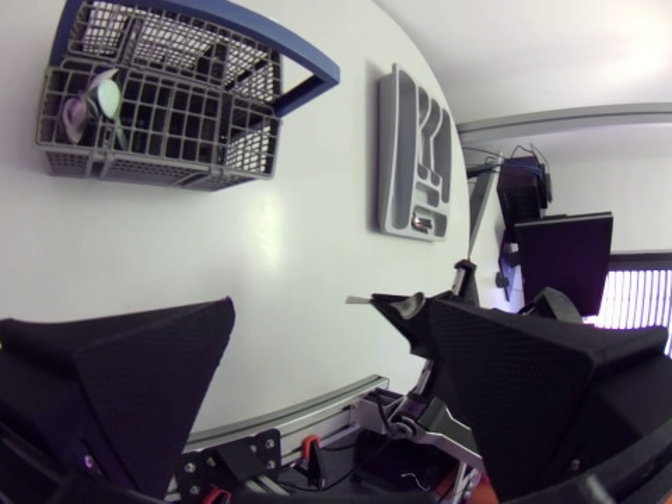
camera-to-basket at (157, 91) distance - 19.6 centimetres
the grey drawer organizer at (415, 154) camera distance - 62.8 centimetres
lens-to-spot at pixel (331, 426) distance - 47.5 centimetres
distance camera to the spot at pixel (269, 303) - 43.0 centimetres
the spot at pixel (396, 157) distance from lens - 65.2 centimetres
